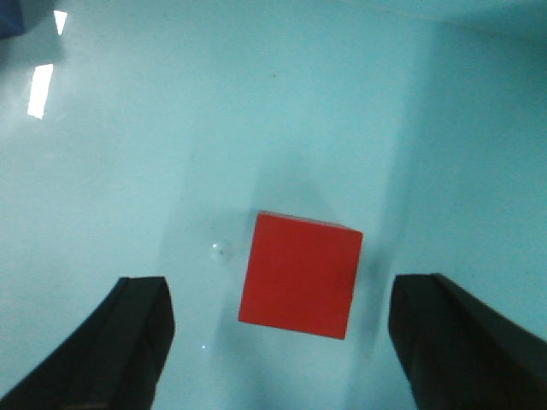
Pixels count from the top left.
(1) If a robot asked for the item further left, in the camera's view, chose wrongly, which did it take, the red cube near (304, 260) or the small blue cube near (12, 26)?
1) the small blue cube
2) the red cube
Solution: 2) the red cube
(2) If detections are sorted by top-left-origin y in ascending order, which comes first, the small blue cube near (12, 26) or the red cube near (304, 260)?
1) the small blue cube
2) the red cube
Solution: 1) the small blue cube
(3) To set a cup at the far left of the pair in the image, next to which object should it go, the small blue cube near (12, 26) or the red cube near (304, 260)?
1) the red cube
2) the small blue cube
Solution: 2) the small blue cube
